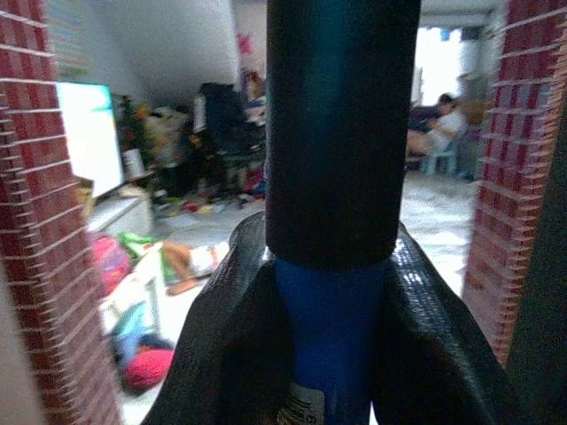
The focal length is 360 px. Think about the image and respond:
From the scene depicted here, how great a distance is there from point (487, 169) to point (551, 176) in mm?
158

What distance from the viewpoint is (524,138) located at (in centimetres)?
64.6

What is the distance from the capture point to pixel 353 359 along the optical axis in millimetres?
65

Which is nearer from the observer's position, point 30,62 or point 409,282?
point 409,282

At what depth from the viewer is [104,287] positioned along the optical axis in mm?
1004

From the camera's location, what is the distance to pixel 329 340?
63mm

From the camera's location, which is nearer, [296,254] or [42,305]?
[296,254]

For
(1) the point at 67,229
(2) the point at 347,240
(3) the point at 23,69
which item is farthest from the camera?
(1) the point at 67,229

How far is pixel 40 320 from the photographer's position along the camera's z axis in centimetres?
69.4

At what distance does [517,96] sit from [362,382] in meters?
0.768

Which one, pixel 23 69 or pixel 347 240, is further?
pixel 23 69

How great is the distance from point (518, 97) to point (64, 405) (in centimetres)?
108.8

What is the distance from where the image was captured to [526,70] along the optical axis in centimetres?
64.0

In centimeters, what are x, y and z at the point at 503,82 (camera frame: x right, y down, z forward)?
(43.1, -24.6, 70.5)

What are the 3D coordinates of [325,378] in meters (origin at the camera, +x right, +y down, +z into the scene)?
(0.008, 0.031, 0.066)

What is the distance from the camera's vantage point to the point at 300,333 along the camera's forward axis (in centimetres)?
6.3

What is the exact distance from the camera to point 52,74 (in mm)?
719

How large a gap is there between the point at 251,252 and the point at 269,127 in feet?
0.076

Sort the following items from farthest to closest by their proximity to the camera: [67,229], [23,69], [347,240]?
[67,229] → [23,69] → [347,240]

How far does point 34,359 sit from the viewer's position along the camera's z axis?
724 mm

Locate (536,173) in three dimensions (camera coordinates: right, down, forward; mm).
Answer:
(432, -60, 615)

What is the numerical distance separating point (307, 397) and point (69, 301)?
2.751 feet

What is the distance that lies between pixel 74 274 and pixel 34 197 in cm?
20.5
